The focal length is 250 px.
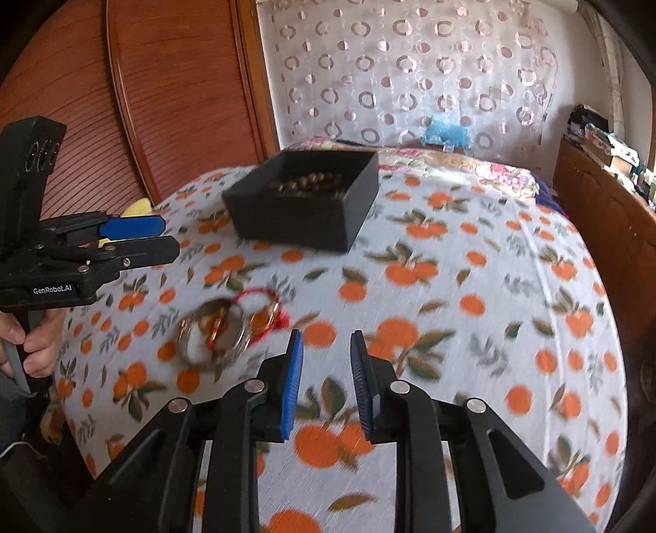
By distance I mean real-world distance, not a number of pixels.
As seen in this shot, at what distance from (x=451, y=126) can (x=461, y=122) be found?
96 millimetres

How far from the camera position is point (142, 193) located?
75.5cm

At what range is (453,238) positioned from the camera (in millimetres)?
225

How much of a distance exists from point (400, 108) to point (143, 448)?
216.5cm

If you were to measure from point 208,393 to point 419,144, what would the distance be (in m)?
2.14

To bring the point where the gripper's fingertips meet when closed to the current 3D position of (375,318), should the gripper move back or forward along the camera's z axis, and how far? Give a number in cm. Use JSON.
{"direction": "forward", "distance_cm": 4.4}

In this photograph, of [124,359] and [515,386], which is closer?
[515,386]

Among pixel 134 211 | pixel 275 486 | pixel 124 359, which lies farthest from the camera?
pixel 134 211

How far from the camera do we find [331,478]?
0.334 ft

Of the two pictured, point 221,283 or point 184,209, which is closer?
point 221,283

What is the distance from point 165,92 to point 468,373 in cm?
119.2

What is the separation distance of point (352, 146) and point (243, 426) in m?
1.52

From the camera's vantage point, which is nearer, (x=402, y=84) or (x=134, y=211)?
(x=134, y=211)

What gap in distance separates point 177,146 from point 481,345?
1142mm

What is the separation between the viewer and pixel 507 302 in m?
0.16

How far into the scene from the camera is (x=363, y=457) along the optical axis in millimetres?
109

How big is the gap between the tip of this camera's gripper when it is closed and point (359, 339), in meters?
0.03

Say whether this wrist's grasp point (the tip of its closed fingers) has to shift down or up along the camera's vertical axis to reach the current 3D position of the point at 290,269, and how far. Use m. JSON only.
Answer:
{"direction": "up", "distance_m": 0.042}

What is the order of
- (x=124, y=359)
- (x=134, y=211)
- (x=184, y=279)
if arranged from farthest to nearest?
1. (x=134, y=211)
2. (x=184, y=279)
3. (x=124, y=359)

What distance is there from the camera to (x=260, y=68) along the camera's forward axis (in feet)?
5.23

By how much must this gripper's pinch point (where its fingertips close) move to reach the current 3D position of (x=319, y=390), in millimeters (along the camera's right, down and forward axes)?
(-6, 32, 12)

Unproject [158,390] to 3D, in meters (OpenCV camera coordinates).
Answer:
(-0.126, 0.085, 0.144)

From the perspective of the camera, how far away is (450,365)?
139 millimetres

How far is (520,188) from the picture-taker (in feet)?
2.88

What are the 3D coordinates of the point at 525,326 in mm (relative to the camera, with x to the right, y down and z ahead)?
(151, 38, 145)

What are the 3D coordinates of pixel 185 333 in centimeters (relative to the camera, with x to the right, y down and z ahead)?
(-11.6, 4.6, 18.1)

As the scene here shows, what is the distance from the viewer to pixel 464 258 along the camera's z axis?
20.4 centimetres
